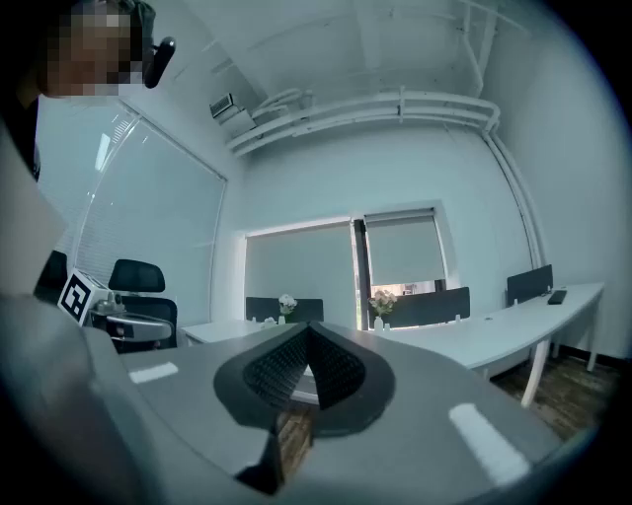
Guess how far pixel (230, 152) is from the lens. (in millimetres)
1557 millimetres.

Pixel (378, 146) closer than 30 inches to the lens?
No.

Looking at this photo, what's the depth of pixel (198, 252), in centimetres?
119.2 centimetres.

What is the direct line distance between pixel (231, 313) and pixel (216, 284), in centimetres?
36.2 centimetres.

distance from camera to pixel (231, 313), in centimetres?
142.0 centimetres.

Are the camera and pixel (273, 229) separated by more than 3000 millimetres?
No.

